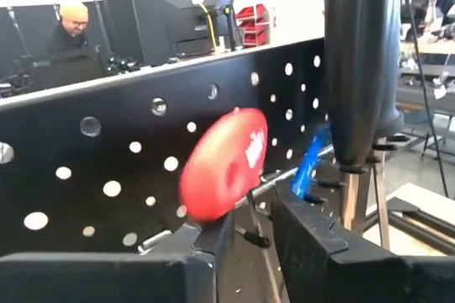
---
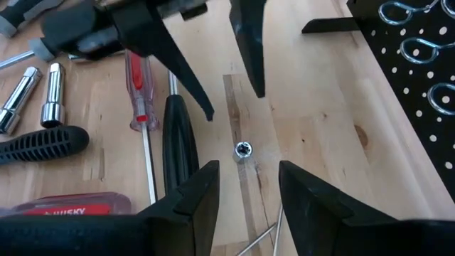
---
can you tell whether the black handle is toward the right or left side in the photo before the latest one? Right.
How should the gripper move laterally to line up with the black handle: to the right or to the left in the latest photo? Left.
